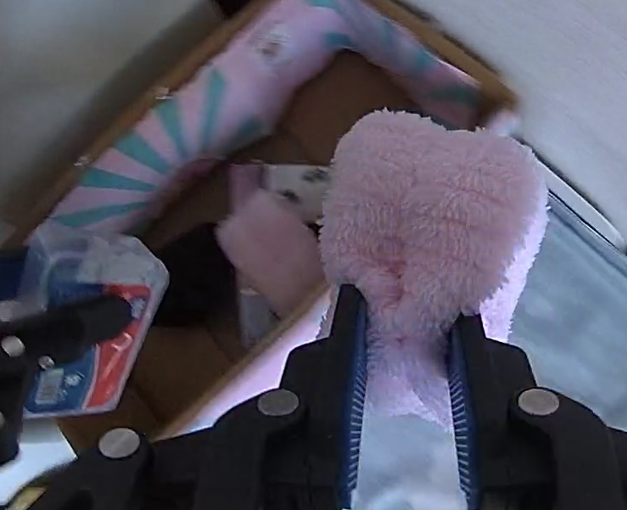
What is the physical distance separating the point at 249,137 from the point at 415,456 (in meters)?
0.253

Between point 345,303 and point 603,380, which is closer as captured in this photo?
point 345,303

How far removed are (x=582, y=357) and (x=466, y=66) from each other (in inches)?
7.70

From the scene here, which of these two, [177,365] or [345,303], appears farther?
[177,365]

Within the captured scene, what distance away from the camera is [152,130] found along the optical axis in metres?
0.329

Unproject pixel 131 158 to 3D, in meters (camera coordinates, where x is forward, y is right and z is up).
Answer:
(0.336, -0.125, 0.061)

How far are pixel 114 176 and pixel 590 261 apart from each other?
32.2cm

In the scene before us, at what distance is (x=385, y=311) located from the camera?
0.356 ft

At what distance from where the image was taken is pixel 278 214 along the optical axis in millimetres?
349

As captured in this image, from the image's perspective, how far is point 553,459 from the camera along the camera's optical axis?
0.204 ft

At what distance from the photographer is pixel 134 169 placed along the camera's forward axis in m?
0.345

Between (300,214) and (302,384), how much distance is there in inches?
10.59

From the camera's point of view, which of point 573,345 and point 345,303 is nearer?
point 345,303

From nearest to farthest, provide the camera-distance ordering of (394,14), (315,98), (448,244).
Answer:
(448,244)
(394,14)
(315,98)

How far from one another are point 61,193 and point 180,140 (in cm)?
9.2

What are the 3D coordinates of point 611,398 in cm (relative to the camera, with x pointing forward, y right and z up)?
(28.5, 18.2, -10.0)

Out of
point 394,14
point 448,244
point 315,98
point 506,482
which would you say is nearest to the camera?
point 506,482

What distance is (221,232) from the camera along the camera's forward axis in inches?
14.19

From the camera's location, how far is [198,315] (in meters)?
0.369

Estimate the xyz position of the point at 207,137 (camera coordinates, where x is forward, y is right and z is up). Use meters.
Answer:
(0.363, -0.077, 0.082)

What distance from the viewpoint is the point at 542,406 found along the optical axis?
7.1cm

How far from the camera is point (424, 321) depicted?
0.345 ft

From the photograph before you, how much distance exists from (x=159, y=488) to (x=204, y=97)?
30.4 cm
